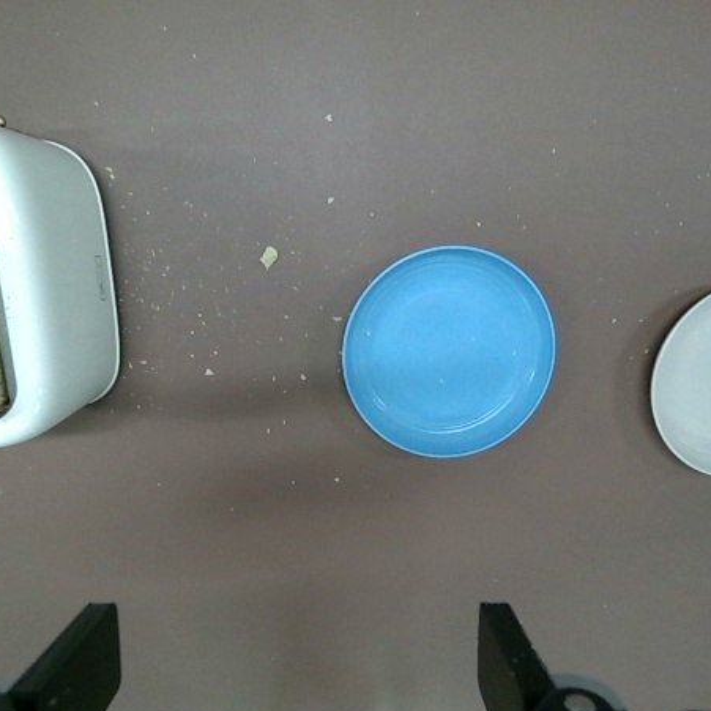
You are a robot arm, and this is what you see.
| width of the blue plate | 19.9 cm |
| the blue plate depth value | 58.5 cm |
